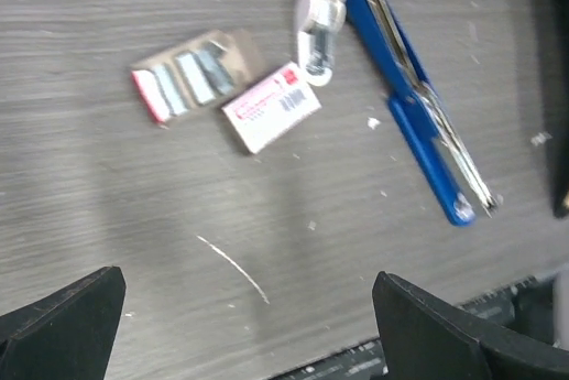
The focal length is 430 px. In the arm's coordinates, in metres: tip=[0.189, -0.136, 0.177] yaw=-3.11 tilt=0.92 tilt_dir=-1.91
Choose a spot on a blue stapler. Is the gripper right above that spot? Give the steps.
Blue stapler: at (418, 111)
Spot straight below the gripper: (147, 241)
Gap right in the image ≈ 0.223 m
Gap up in the image ≈ 0.106 m
Image right, in the arm's axes = (cos(yaw), sin(yaw)) = (cos(-3.11), sin(-3.11)) = (-1.000, -0.032)
Image up, in the arm's axes = (-sin(yaw), cos(yaw)) = (0.032, -1.000)
Move = gap right · image right + gap up · image up = 0.223 · (-1.000, -0.032) + 0.106 · (0.032, -1.000) = (-0.220, -0.113) m
Goal = tip + move = (0.189, -0.136) + (-0.220, -0.113) = (-0.031, -0.249) m
Length of the move = √((-0.220)² + (-0.113)²) = 0.247 m
Lined up (within 0.02 m)? 0.247 ≥ 0.02, so no
